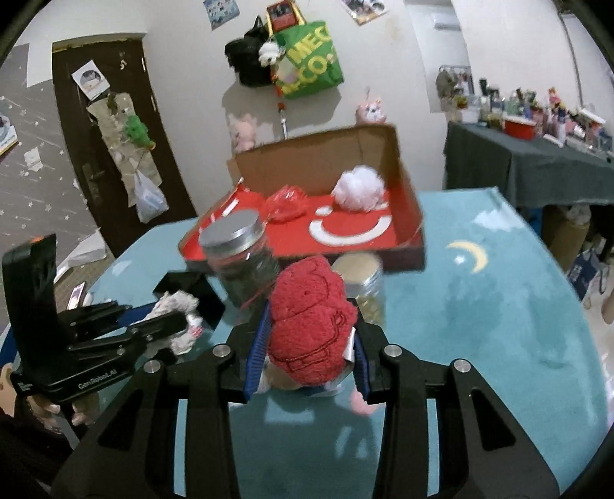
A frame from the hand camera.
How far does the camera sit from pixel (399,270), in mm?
around 267 millimeters
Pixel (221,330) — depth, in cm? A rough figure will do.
around 26 centimeters
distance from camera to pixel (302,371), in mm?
around 89 millimeters
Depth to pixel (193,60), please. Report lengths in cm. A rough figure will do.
around 105 centimeters
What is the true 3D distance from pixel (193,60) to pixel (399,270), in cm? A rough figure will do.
around 167 centimeters
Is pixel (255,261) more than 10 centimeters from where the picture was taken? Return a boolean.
true
